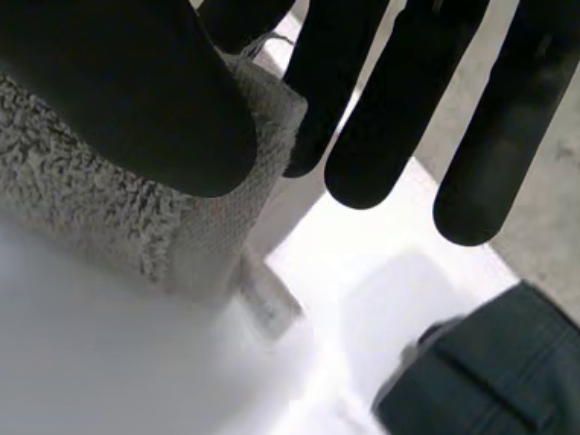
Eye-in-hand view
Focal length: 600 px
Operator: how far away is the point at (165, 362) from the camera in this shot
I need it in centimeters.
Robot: 19.0
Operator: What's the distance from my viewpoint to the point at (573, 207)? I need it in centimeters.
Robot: 55.7
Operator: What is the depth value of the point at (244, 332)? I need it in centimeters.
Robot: 22.7
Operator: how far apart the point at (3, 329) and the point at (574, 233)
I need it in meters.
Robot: 0.530
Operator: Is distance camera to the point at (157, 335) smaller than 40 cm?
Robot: Yep
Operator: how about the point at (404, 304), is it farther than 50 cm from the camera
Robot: Nope
